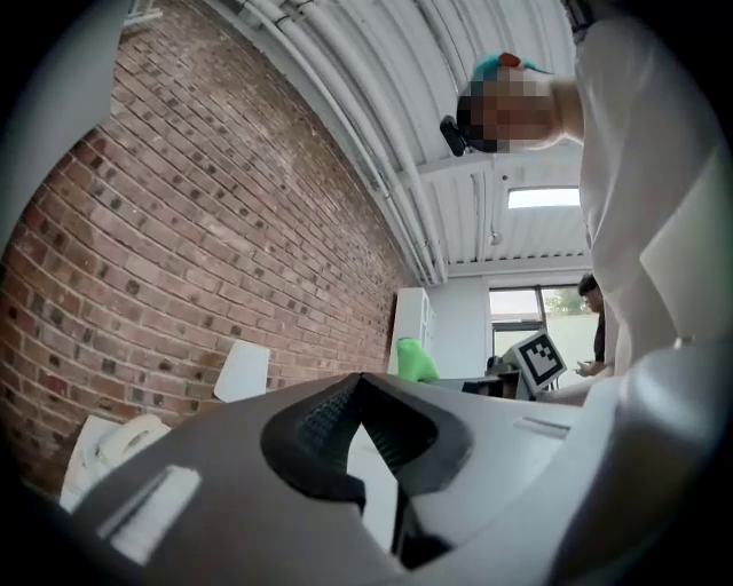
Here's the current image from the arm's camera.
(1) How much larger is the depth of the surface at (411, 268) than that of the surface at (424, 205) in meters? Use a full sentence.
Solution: The surface at (411, 268) is more remote from the camera than the surface at (424, 205) by 1.1 metres.
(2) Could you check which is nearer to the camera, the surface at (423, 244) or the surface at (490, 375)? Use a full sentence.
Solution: In this photo, of the surface at (423, 244) and the surface at (490, 375), the one closer to the camera is the surface at (490, 375).
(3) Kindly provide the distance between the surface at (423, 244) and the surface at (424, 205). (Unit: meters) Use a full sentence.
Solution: The real-world distance between the surface at (423, 244) and the surface at (424, 205) is approximately 0.6 metres.
